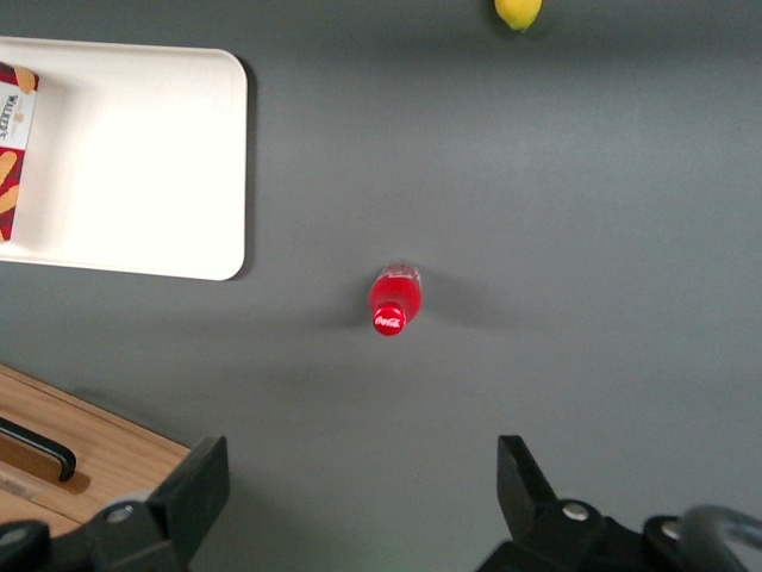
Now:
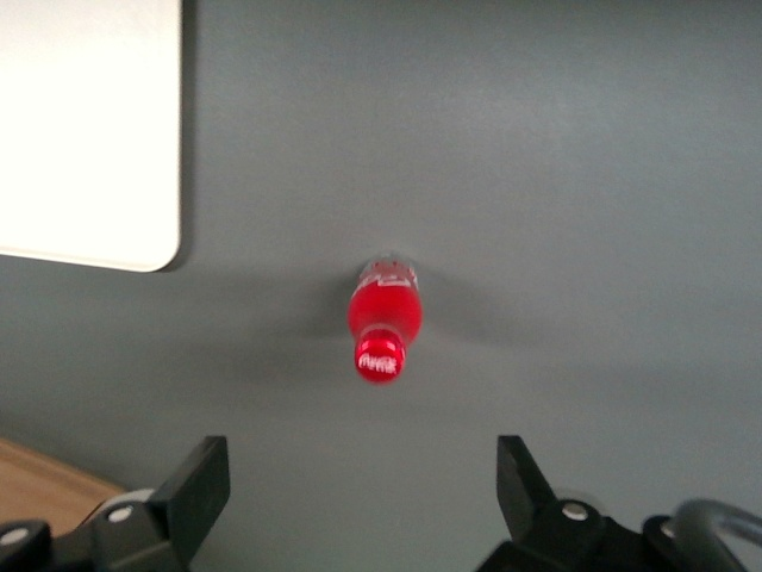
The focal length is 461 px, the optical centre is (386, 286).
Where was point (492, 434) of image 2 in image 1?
[485, 399]
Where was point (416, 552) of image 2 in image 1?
[430, 500]
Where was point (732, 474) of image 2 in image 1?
[683, 429]
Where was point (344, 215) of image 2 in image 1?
[365, 233]
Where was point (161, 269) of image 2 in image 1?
[230, 279]
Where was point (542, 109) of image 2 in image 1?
[508, 149]
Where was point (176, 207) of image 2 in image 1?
[243, 232]
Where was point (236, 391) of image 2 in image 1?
[286, 370]
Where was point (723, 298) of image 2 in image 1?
[660, 286]
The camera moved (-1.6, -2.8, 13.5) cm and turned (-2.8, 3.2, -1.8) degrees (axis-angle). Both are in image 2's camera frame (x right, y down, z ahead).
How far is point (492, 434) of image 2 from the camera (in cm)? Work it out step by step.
Match in image 1: (485, 399)
Lens distortion: small
Without the rotation = (485, 399) rotated by (2.8, -3.2, 1.8) degrees = (454, 377)
Disparity in y = 377 − 434 = -57 px
Pixels from centre = 377 − 286 = 91 px
Depth = (focal length × move down − pixels from centre × move ahead) / disparity = (461 × (-2.8) − 91 × 13.5) / (-57) = (-1290.8 − 1228.5) / (-57) = -2519.3 / (-57) = 44.2 cm
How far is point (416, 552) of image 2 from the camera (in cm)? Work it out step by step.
Match in image 1: (430, 500)
Lens distortion: small
Without the rotation = (430, 500) rotated by (2.8, -3.2, 1.8) degrees = (397, 473)
Disparity in y = 473 − 552 = -79 px
Pixels from centre = 473 − 286 = 187 px
Depth = (focal length × move down − pixels from centre × move ahead) / disparity = (461 × (-2.8) − 187 × 13.5) / (-79) = (-1290.8 − 2524.5) / (-79) = -3815.3 / (-79) = 48.3 cm
